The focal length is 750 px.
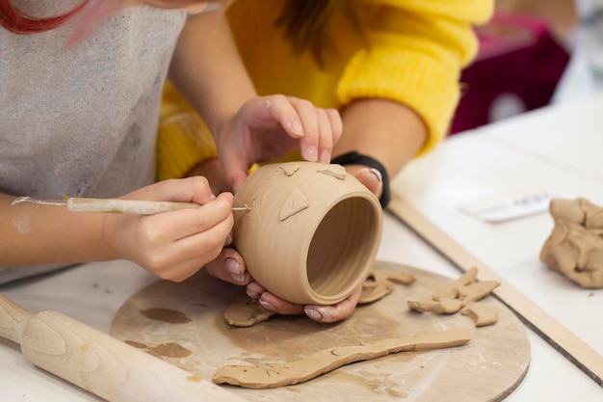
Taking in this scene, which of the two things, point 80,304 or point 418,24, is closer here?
point 80,304

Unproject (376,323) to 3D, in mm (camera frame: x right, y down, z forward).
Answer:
(79, 129, 798)

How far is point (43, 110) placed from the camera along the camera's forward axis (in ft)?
2.61

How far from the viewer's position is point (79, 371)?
671 millimetres

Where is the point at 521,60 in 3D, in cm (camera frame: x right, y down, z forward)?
(61, -39, 207)

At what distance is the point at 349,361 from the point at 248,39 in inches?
26.0

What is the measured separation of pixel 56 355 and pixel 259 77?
671 millimetres

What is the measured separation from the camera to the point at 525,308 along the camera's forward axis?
0.83 meters

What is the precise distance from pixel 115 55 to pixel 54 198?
20 cm

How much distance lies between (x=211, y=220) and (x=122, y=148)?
0.31 meters

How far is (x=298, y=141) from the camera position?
2.98ft

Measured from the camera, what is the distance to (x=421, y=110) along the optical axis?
1.10 m

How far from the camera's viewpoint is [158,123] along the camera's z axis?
1.12 metres

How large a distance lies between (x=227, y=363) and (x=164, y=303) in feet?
0.49

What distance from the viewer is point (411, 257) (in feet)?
3.18

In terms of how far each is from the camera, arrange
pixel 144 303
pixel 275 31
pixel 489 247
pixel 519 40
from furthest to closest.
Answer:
pixel 519 40
pixel 275 31
pixel 489 247
pixel 144 303

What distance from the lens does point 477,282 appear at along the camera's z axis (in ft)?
2.86

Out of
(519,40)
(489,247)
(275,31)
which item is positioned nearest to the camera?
(489,247)

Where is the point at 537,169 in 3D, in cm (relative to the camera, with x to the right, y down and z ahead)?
(39, -5, 123)

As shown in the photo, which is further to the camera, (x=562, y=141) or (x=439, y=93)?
(x=562, y=141)

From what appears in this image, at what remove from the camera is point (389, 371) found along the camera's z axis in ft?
2.31

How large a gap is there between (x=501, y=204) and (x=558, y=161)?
22cm

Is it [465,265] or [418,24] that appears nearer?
[465,265]
